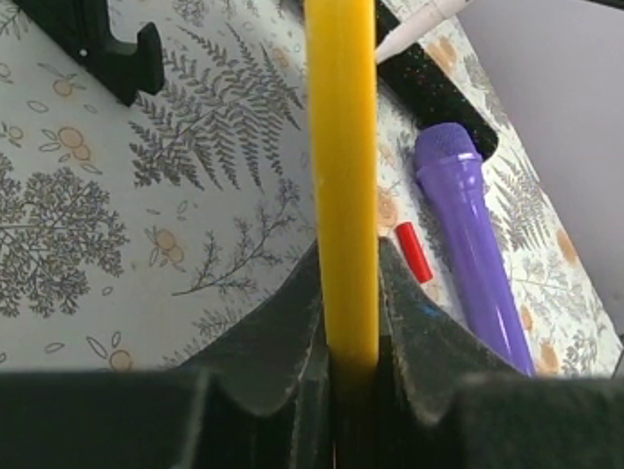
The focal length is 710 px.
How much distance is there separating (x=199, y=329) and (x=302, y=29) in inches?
9.78

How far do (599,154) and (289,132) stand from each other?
457 mm

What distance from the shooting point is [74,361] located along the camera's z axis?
26.9 centimetres

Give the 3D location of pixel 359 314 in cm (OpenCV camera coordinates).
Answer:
(0.6, 0.9, 8.1)

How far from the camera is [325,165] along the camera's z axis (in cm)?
6.8

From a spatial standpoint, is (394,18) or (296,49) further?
(394,18)

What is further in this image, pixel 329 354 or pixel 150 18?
pixel 150 18

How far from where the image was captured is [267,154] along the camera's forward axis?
40.1 centimetres

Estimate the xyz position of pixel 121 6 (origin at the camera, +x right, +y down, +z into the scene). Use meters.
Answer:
(-0.096, -0.115, 0.355)

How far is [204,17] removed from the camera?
0.405m

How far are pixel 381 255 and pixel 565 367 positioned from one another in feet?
1.719

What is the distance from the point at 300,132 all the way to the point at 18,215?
198mm

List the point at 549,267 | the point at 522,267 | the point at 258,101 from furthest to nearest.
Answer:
1. the point at 549,267
2. the point at 522,267
3. the point at 258,101

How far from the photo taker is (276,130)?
415 mm

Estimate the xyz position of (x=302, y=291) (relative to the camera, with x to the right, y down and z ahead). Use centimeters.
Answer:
(-0.1, 0.9, 11.3)

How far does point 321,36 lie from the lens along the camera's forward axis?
0.062 meters

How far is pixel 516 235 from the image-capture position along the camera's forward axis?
2.083ft

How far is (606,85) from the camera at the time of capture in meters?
0.722

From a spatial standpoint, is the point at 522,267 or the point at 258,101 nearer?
the point at 258,101

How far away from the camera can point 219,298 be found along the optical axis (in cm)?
33.3

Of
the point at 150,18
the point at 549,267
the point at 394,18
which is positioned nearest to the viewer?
the point at 150,18

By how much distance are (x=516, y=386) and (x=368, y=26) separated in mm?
38
